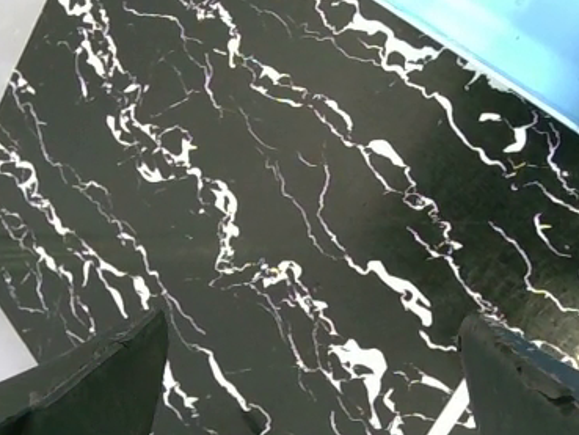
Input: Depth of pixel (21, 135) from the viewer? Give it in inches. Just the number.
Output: 22.1
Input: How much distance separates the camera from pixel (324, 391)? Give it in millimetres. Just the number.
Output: 391
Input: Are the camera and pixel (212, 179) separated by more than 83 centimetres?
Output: no
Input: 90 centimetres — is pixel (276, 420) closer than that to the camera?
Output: yes
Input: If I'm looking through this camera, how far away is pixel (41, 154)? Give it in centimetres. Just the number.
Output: 54.7
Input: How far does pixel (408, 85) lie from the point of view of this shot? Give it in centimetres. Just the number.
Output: 36.2
